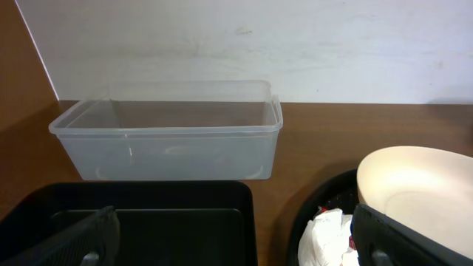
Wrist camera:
[request] Relative to the gripper, is the tub at (166, 140) positioned on the left or the right in this image?
A. right
B. left
[reply] B
[request] Is the wrapper positioned on the right or on the left of the black tray at (148, 221), as seen in the image?
A. right
B. left
[reply] A
[request] The direction from the black tray at (148, 221) to the tub at (166, 140) in the image: down or up?
A. up
B. down
[reply] A
[request] With respect to the picture, does the wrapper head down or up to reach the tub at (166, 140)?
A. up
B. down
[reply] A
